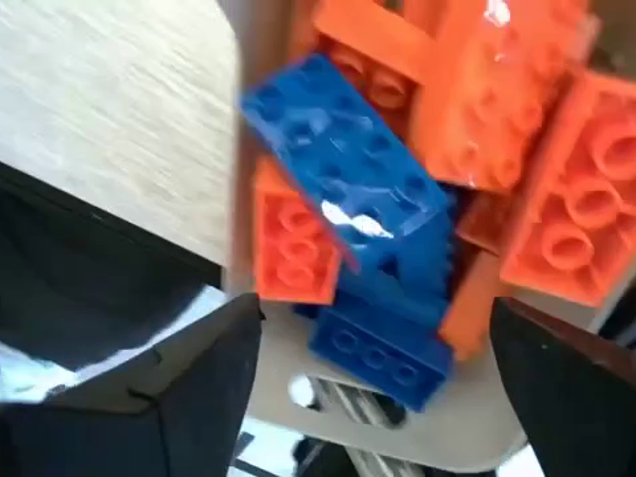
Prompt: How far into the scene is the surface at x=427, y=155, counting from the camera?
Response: 12.2 cm

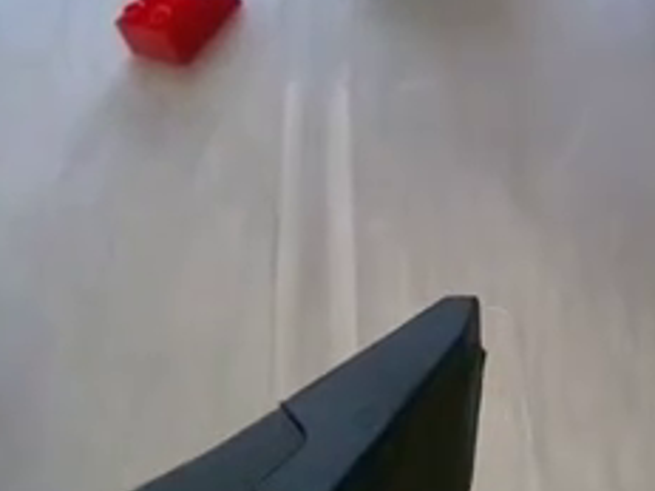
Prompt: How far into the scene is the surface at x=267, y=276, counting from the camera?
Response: 36.5 cm

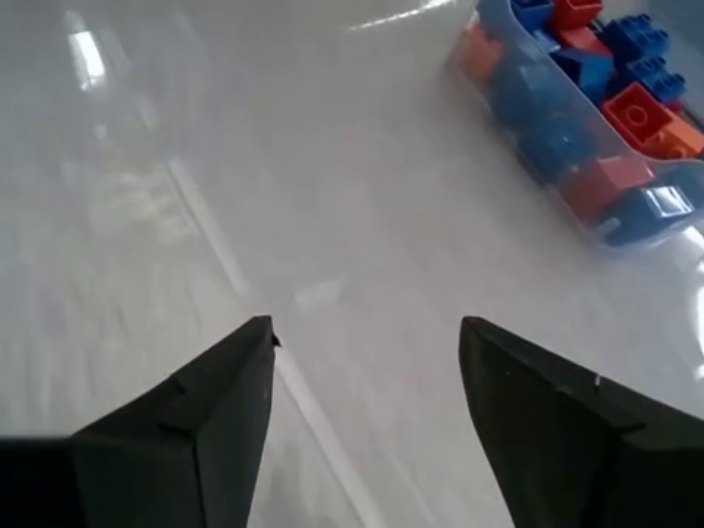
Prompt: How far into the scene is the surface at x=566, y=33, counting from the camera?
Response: 32.3 cm

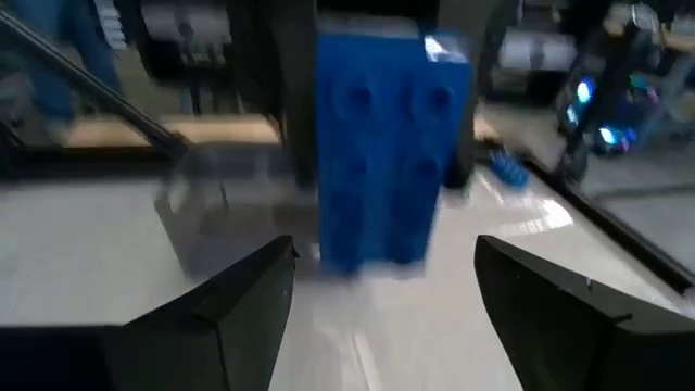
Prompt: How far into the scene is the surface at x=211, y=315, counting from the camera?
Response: 6.0 cm

